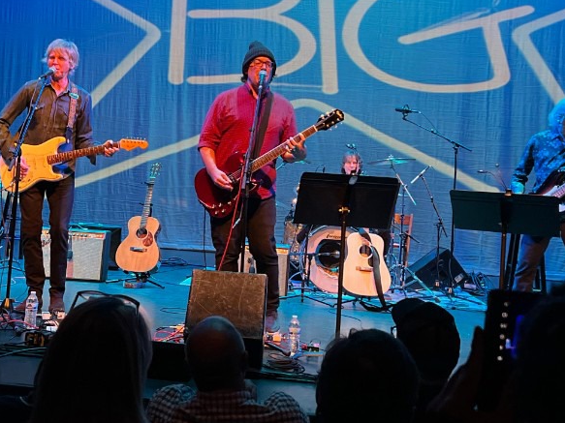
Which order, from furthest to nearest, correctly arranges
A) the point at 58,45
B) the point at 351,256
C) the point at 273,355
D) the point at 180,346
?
the point at 351,256, the point at 58,45, the point at 273,355, the point at 180,346

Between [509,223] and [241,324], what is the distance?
7.78 ft

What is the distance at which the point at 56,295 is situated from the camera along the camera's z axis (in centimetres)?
703

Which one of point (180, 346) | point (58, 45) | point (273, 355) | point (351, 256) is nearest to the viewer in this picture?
point (180, 346)

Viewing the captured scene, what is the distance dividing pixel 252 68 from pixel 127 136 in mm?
4505

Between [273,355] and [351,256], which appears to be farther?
[351,256]

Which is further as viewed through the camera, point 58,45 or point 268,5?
point 268,5

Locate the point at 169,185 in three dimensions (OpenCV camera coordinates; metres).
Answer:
(-1.43, -0.33, 10.93)

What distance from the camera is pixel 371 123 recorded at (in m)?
10.9

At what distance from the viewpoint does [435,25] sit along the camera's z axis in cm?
1082

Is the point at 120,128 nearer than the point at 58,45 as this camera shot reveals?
No

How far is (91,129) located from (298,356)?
2.69 m

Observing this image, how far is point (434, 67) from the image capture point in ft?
35.6

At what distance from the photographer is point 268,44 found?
10.9m

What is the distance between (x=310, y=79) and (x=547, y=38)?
292 centimetres

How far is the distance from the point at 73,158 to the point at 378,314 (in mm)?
3585

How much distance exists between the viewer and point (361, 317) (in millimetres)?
8566

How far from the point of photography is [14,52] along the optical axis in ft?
36.3

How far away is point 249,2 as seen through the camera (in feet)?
36.0

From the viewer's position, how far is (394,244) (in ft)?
35.3

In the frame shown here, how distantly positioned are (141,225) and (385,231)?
283cm

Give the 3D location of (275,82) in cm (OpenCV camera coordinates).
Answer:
(-9, -165, 1105)

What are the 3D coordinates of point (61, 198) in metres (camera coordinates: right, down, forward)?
(-1.82, -0.10, 7.07)
